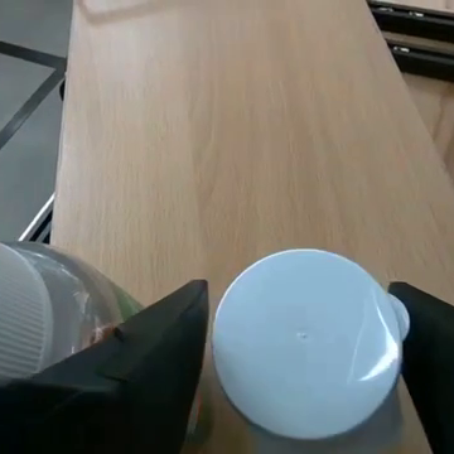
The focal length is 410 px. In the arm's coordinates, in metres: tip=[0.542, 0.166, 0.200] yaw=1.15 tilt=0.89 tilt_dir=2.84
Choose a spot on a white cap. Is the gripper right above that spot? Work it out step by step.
White cap: at (309, 325)
Where the gripper would land: (306, 301)
Offset right in the image ≈ 0.002 m
Offset up in the image ≈ -0.016 m
Image right, in the arm's axes = (cos(yaw), sin(yaw)) = (cos(1.15), sin(1.15)) = (0.408, 0.913)
Image up, in the arm's axes = (-sin(yaw), cos(yaw)) = (-0.913, 0.408)
Move = offset right * image right + offset up * image up = 0.002 * (0.408, 0.913) + (-0.016) * (-0.913, 0.408) = (0.015, -0.005) m
Goal = tip + move = (0.542, 0.166) + (0.015, -0.005) = (0.557, 0.161) m
Length of the move = sqrt(0.015^2 + (-0.005)^2) = 0.016 m
Lined up (within 0.02 m)? 0.016 < 0.02, so yes
